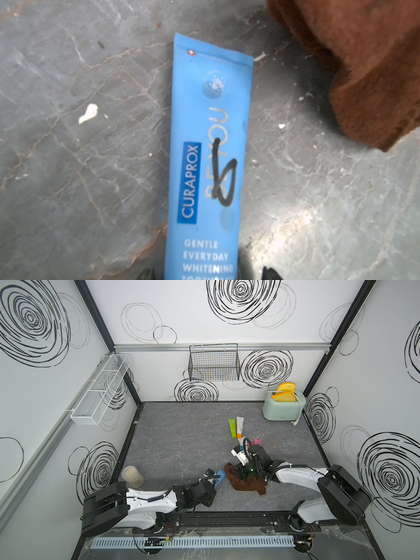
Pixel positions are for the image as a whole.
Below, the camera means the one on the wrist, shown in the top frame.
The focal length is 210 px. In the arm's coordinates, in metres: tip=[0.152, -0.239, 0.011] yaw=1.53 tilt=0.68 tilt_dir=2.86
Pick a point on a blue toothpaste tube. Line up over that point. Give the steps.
Blue toothpaste tube: pixel (204, 179)
Going straight down, the gripper lands at: (207, 277)
Gap right in the image ≈ -0.005 m
Gap up in the image ≈ 0.040 m
Image right, in the arm's axes = (cos(yaw), sin(yaw)) = (cos(1.53), sin(1.53)) = (0.041, 0.999)
Image up, in the arm's axes = (-sin(yaw), cos(yaw)) = (-0.999, 0.041)
Move = gap right * image right + gap up * image up = -0.005 * (0.041, 0.999) + 0.040 * (-0.999, 0.041) = (-0.040, -0.003) m
New position = tip + move = (0.152, -0.239) + (-0.040, -0.003) = (0.112, -0.242) m
Distance to move = sqrt((-0.040)^2 + (-0.003)^2) = 0.040 m
Lined up before the move (within 0.02 m)? 0.040 >= 0.02, so no
